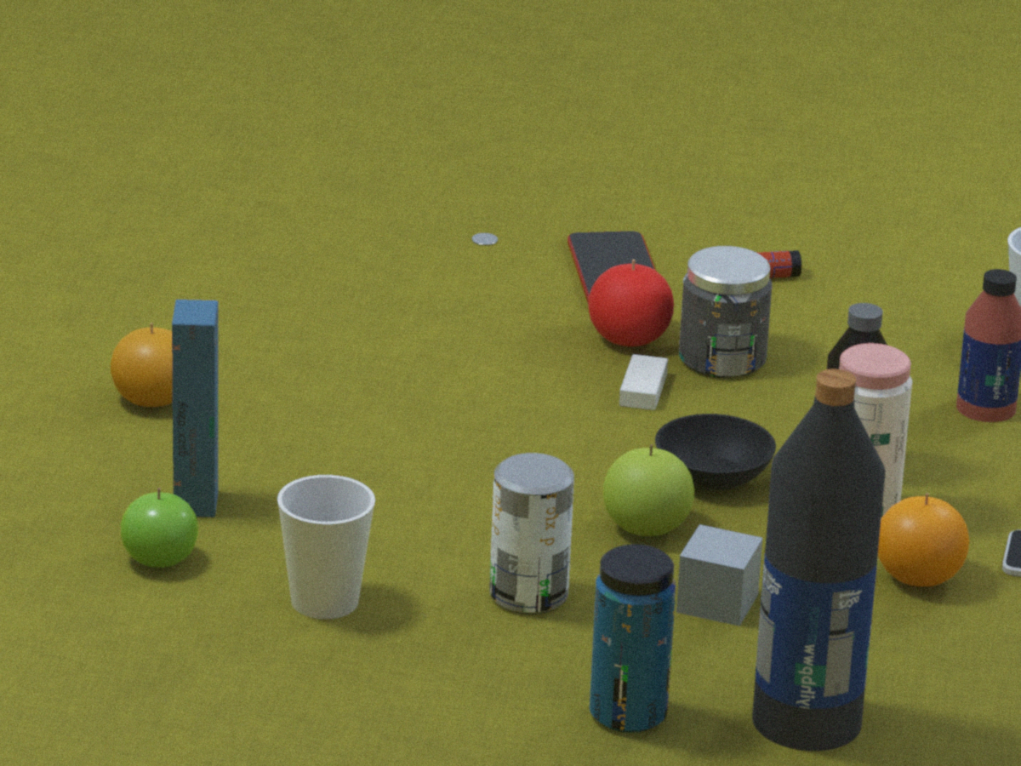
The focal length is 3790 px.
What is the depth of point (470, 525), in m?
3.290
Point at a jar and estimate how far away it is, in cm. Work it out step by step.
Pixel: (632, 638)
Edge pixels: (628, 732), (638, 545)
Size in pixels = sqrt((638 - 628)^2 + (732 - 545)^2) = 187 px
Real size ≈ 15.1 cm
Distance from the camera = focal length * real size / size in pixels = 3790 * 15.1 / 187 = 306.0 cm
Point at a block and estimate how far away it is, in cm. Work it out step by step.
Pixel: (643, 382)
Edge pixels: (624, 380), (663, 384)
Size in pixels = sqrt((663 - 624)^2 + (384 - 380)^2) = 39 px
Real size ≈ 3.6 cm
Distance from the camera = focal length * real size / size in pixels = 3790 * 3.6 / 39 = 349.8 cm
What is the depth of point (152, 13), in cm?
426.7
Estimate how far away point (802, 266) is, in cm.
375.9
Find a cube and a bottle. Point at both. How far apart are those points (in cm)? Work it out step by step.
Cube: pixel (719, 574), depth ≈ 314.5 cm
Bottle: pixel (819, 575), depth ≈ 292.3 cm
Difference in the image plane ≈ 6.6 cm
Depth difference = 314.5 - 292.3 = 22.2 cm
Total distance = sqrt(difference in the image plane^2 + depth difference^2) = sqrt(6.6^2 + 22.2^2) = 23.2 cm
